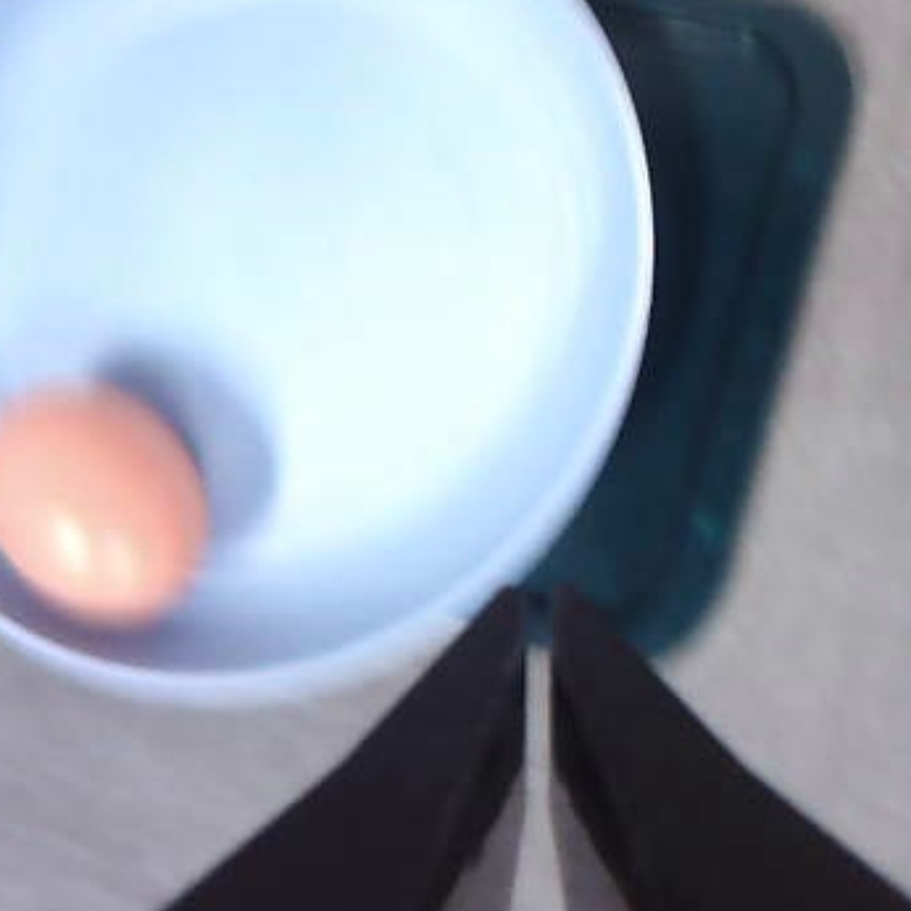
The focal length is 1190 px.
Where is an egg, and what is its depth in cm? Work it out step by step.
Pixel: (93, 506)
Edge pixels: (27, 391), (165, 612)
Apparent size = sqrt((165 - 27)**2 + (612 - 391)**2) = 261 px
True size ~ 5.7 cm
Distance from the camera = focal length * true size / apparent size = 1190 * 5.7 / 261 = 26.0 cm
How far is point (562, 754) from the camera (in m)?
0.098
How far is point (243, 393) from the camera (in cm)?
29.0
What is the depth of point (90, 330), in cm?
29.8
